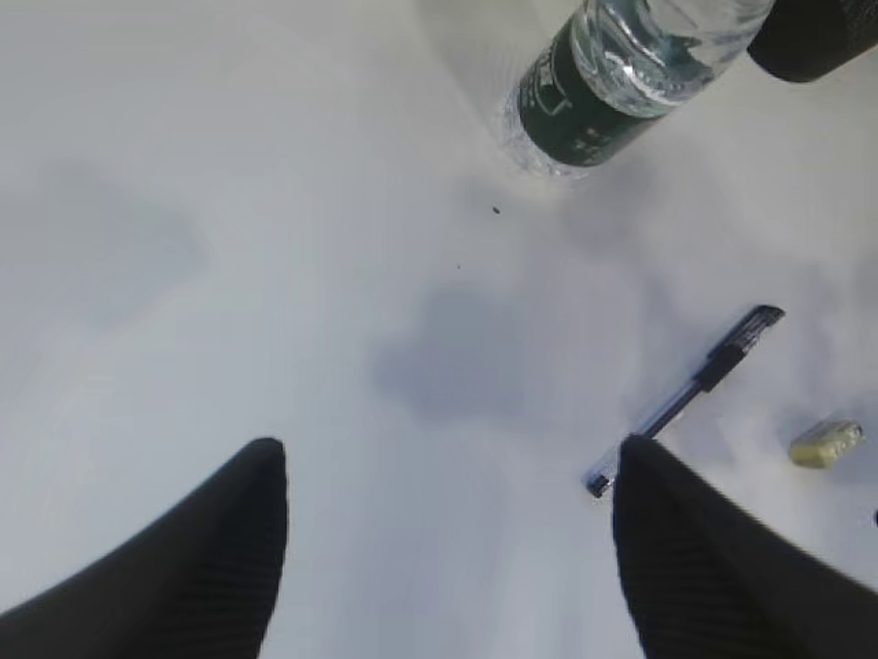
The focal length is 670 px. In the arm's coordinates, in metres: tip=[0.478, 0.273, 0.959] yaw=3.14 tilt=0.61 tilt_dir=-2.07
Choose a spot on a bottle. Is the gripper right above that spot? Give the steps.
Bottle: pixel (626, 61)
Where the gripper would land: (311, 441)
Offset right in the image: about 0.098 m
Offset up in the image: about 0.143 m
Image right, in the arm's axes = (cos(yaw), sin(yaw)) = (cos(3.14), sin(3.14)) = (-1.000, 0.002)
Image up, in the arm's axes = (-sin(yaw), cos(yaw)) = (-0.002, -1.000)
Move = offset right * image right + offset up * image up = 0.098 * (-1.000, 0.002) + 0.143 * (-0.002, -1.000) = (-0.098, -0.143) m
Goal = tip + move = (0.478, 0.273) + (-0.098, -0.143) = (0.380, 0.130) m
Distance to move = sqrt((-0.098)^2 + (-0.143)^2) = 0.173 m
Lined up (within 0.02 m)? 0.173 >= 0.02, so no
